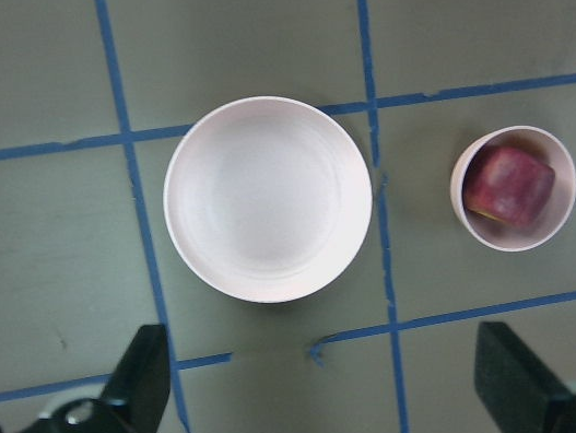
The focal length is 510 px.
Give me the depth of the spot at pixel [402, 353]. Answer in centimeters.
56.3 cm

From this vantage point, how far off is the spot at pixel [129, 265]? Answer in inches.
19.9 in

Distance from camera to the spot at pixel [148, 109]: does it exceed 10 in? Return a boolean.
True

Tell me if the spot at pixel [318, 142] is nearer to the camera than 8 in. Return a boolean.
False

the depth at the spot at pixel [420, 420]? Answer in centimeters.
58.3 cm

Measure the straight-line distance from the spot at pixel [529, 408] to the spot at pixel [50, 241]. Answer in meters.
0.473 m

